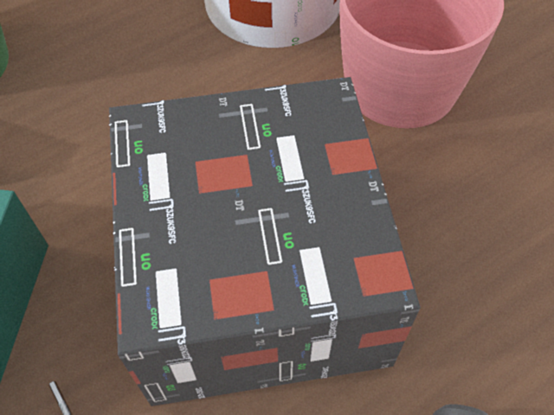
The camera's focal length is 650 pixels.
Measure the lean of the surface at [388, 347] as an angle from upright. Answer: 0°
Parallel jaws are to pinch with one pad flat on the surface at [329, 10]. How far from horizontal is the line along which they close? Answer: 1°
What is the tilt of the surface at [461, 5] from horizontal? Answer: 84°
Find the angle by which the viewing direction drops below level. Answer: 58°
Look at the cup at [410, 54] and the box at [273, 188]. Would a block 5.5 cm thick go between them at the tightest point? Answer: nope
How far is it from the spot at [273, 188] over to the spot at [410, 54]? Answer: 10.0 cm
